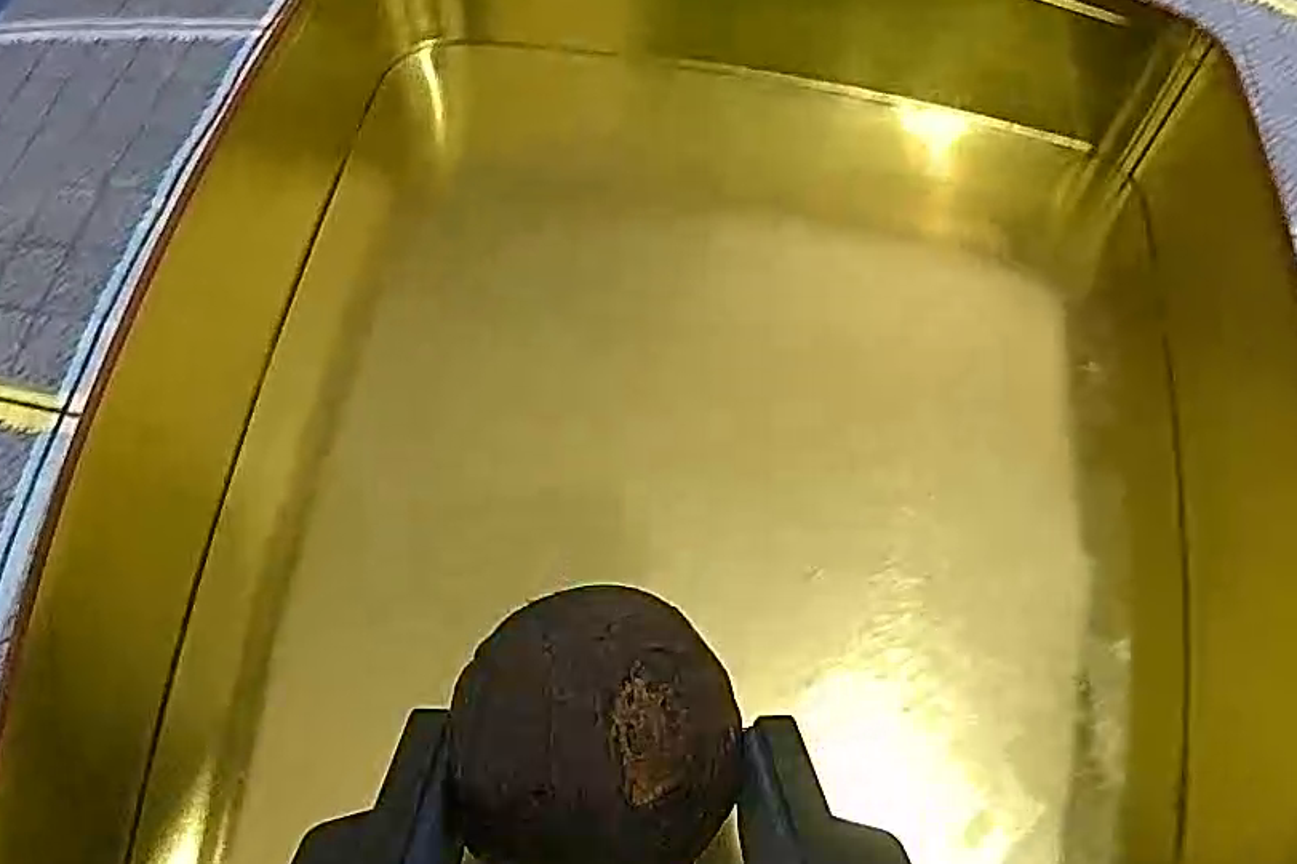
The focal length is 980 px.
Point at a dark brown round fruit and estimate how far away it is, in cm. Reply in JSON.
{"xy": [597, 770], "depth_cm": 10.2}
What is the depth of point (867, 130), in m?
0.20
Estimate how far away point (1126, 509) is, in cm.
16.6
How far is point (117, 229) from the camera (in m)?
0.19
